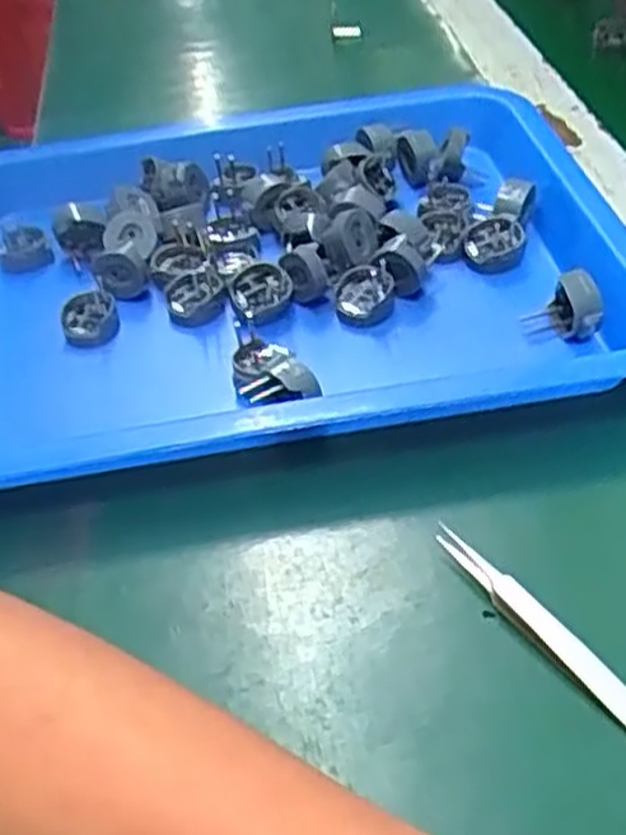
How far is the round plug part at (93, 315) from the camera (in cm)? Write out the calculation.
Edge pixels: (59, 318), (119, 318)
Real size ≈ 2.8 cm
Size in the image = 119 − 59 = 60 px
Focal length ≈ 930 px
Depth = focal length × real size ÷ size in the image = 930 × 2.8 ÷ 60 = 43.4 cm
